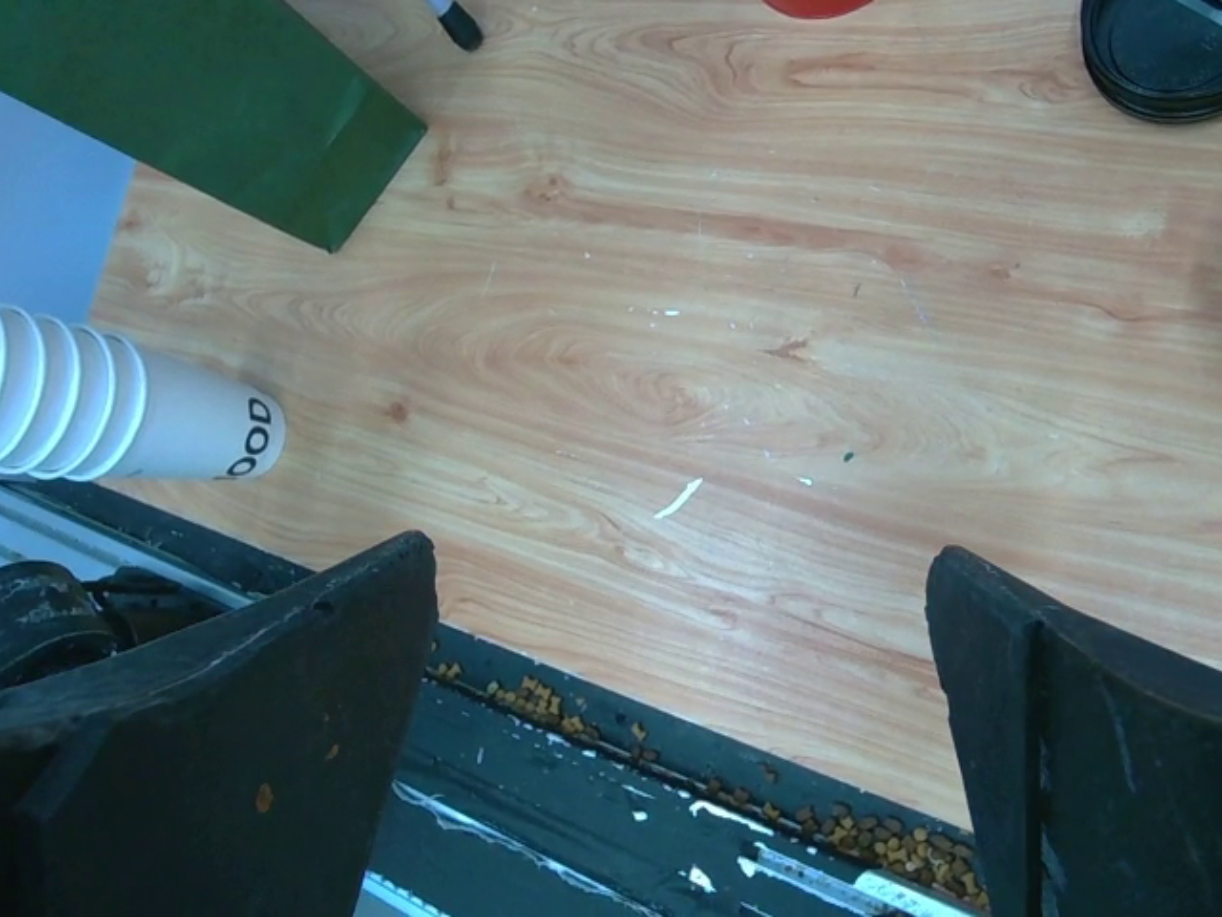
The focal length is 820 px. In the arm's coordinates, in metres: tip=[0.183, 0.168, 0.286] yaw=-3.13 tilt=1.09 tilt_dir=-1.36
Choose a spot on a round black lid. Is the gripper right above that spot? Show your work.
Round black lid: pixel (1182, 56)
Where the gripper would land: (903, 580)
Error right in the picture ~ 0.140 m
Error up in the picture ~ 0.229 m
Picture right, in the arm's axes = (cos(yaw), sin(yaw)) = (cos(-3.13), sin(-3.13)) = (-1.000, -0.012)
Picture up, in the arm's axes = (-sin(yaw), cos(yaw)) = (0.012, -1.000)
Move = error right * picture right + error up * picture up = 0.140 * (-1.000, -0.012) + 0.229 * (0.012, -1.000) = (-0.137, -0.231) m
Goal = tip + move = (0.183, 0.168) + (-0.137, -0.231) = (0.046, -0.063) m
Distance to move = sqrt((-0.137)**2 + (-0.231)**2) = 0.269 m
Lined up (within 0.02 m)? 0.269 >= 0.02, so no
